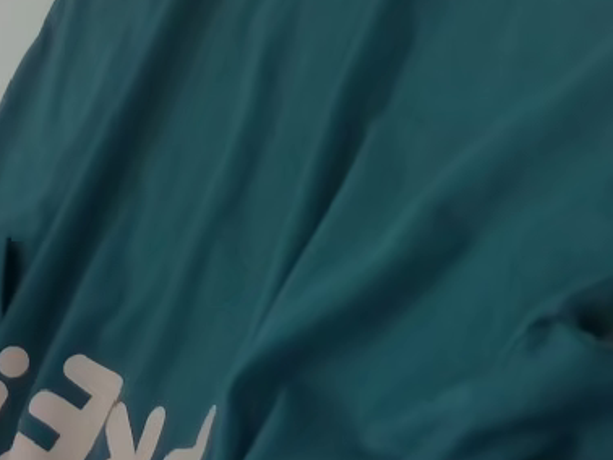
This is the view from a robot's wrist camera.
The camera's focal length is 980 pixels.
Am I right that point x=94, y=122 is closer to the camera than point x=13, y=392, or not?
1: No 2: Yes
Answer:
1
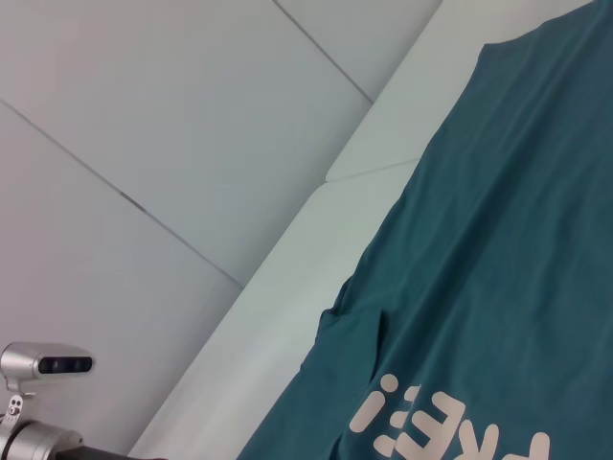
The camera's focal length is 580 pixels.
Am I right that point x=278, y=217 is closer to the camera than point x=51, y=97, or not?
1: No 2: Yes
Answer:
1
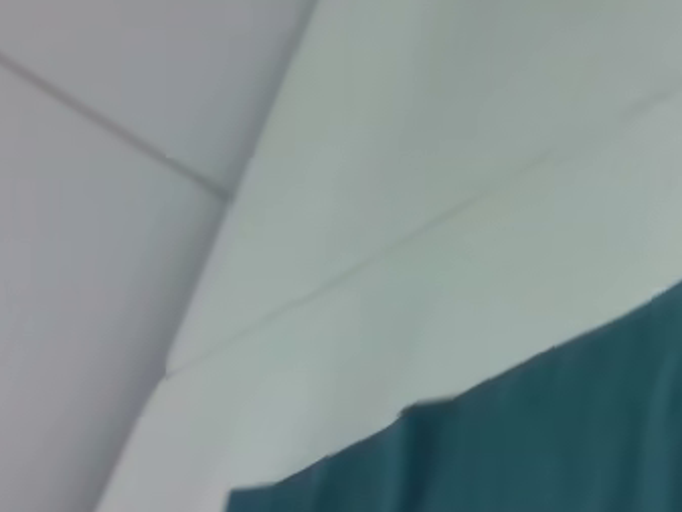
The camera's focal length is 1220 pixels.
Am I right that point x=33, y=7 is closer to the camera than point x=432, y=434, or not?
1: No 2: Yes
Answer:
1
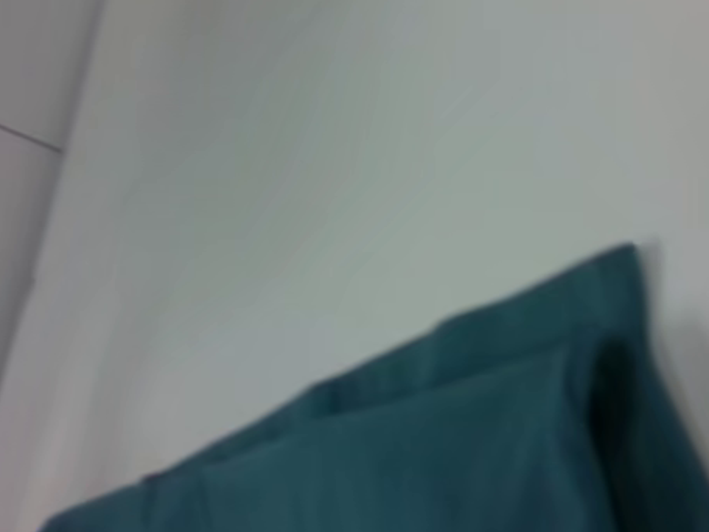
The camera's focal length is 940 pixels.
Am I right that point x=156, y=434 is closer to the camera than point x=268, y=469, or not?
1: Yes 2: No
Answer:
2
